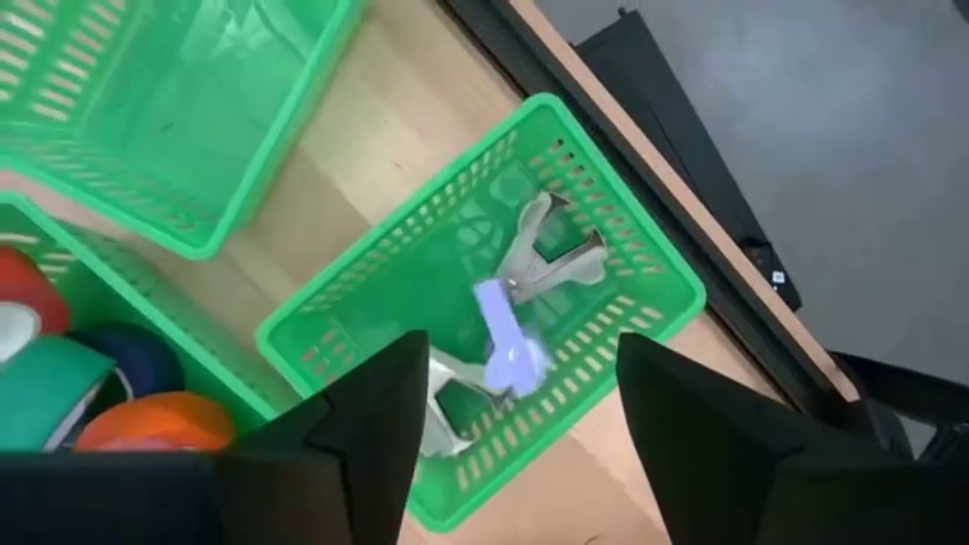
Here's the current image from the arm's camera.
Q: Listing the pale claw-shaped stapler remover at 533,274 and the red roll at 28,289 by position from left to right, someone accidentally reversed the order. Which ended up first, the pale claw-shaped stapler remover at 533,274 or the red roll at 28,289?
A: the pale claw-shaped stapler remover
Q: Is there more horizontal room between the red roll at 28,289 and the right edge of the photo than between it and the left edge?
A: yes
